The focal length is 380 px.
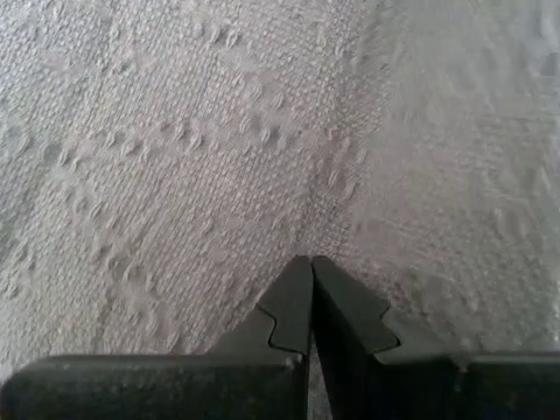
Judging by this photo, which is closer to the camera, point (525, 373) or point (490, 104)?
point (525, 373)

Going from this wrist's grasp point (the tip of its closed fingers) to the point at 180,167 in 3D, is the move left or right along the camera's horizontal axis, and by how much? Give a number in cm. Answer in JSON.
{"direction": "left", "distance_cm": 4.0}

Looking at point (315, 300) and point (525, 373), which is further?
point (315, 300)

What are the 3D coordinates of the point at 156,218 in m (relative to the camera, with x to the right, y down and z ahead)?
(-0.036, 0.003, 0.112)

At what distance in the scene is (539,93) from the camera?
0.354 feet

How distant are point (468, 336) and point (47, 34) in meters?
0.15

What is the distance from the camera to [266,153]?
0.11 meters

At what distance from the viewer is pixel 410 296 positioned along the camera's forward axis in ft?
0.35

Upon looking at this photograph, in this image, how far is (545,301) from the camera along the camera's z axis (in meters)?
0.10

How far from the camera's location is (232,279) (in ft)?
0.36

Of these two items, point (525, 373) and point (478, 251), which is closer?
point (525, 373)

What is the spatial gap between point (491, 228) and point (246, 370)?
9.6 cm

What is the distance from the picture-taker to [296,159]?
0.366 feet

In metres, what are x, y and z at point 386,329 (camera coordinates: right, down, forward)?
(0.018, 0.021, 0.065)

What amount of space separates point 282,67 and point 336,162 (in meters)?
0.03

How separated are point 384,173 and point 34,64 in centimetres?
11.0

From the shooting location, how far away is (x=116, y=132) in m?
0.11

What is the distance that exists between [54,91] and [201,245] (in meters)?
0.07

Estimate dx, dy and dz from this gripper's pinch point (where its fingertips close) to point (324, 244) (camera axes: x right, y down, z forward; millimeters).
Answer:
(3, -9, 0)

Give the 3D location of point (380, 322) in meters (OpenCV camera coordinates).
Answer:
(0.018, 0.020, 0.068)

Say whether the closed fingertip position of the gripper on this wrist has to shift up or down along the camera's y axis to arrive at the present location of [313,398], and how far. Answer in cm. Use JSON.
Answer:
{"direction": "down", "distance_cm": 3.2}

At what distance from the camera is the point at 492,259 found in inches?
4.14

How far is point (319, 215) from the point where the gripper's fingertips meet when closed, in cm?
1.8

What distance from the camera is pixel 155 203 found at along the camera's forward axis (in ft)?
0.37

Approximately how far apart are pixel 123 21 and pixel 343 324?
10.8 cm
